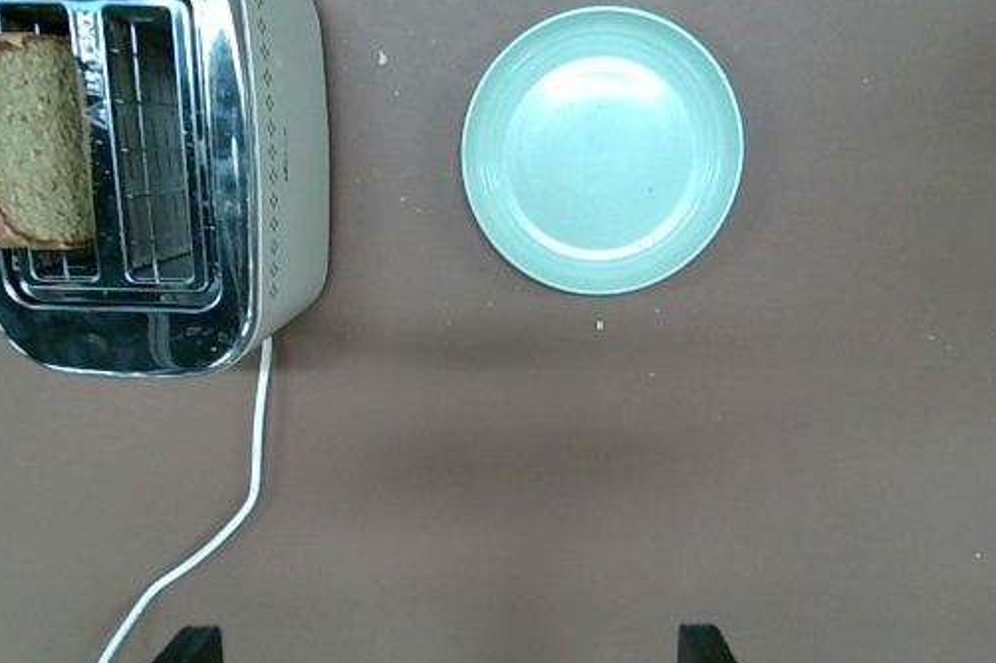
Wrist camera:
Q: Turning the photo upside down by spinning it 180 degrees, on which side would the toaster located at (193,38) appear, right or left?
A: right
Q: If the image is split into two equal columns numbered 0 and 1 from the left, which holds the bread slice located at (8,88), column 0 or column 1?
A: column 0
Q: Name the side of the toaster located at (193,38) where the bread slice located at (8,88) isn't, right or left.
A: right
